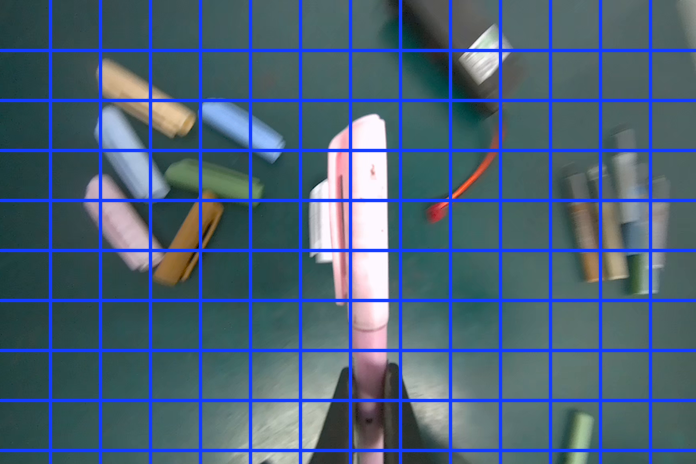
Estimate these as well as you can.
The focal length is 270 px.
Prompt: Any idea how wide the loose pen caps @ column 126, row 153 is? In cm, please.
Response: 2.4 centimeters

